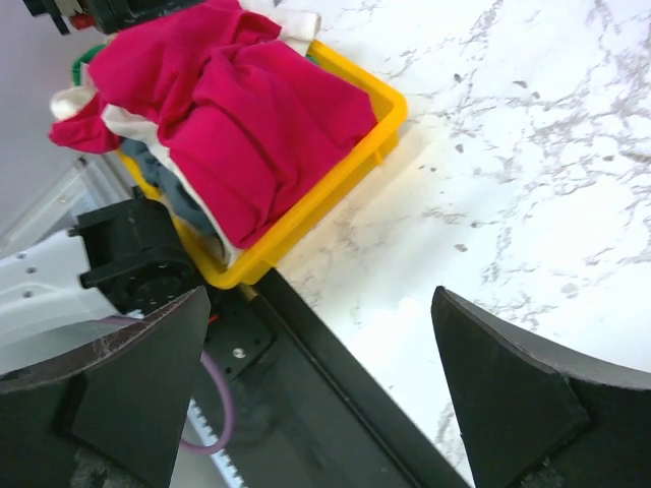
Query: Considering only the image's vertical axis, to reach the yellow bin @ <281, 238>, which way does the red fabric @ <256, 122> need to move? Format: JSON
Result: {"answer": "down"}
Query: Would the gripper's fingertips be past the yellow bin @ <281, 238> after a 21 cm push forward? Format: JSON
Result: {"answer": true}
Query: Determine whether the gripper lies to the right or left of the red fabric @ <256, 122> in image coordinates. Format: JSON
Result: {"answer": "right"}
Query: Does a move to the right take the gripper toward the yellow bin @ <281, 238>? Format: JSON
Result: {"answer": false}
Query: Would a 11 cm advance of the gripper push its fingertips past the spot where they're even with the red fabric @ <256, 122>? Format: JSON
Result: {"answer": false}
